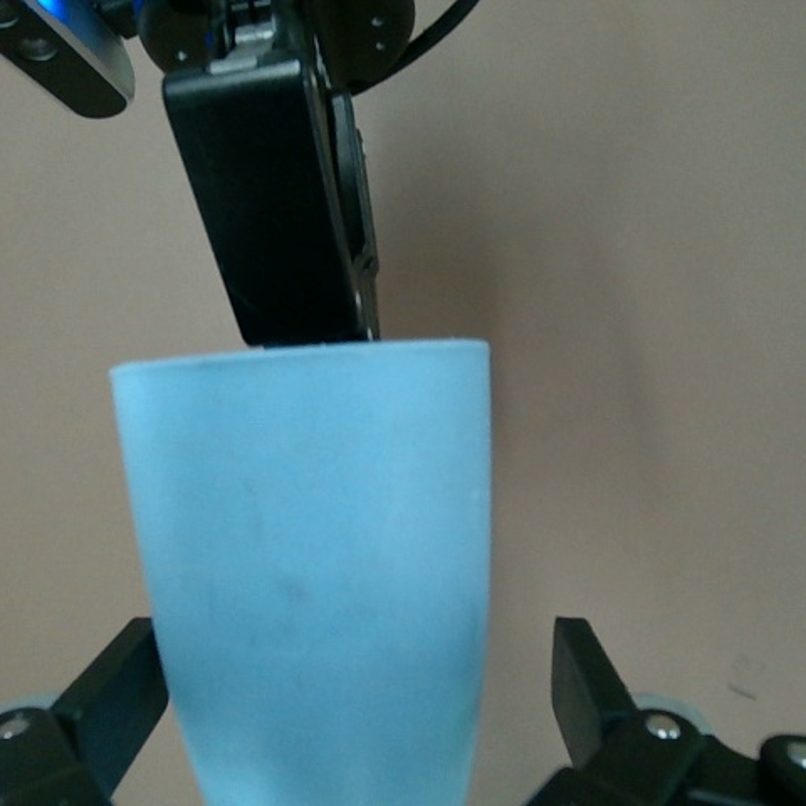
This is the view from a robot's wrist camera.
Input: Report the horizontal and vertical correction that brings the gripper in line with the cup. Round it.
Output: 1 cm to the left; 5 cm up.
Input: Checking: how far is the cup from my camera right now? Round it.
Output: ~12 cm.
